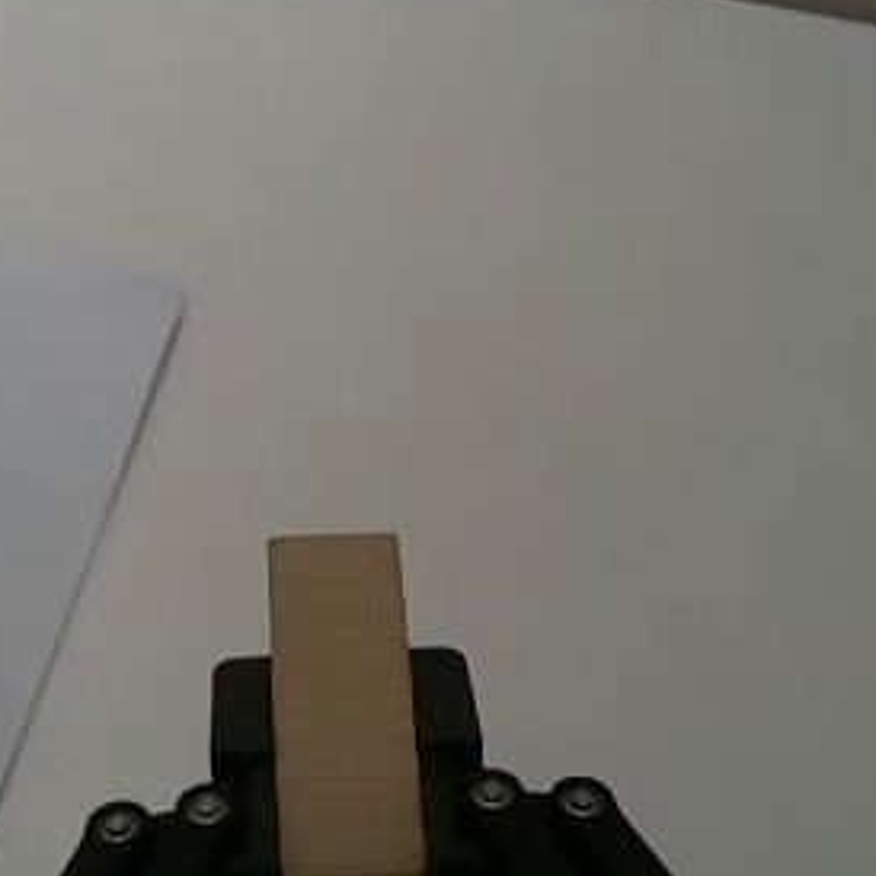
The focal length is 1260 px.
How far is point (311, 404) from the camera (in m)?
0.286
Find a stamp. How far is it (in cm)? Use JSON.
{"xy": [340, 720], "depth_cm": 15.9}
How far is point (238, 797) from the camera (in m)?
0.155
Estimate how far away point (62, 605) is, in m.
0.255
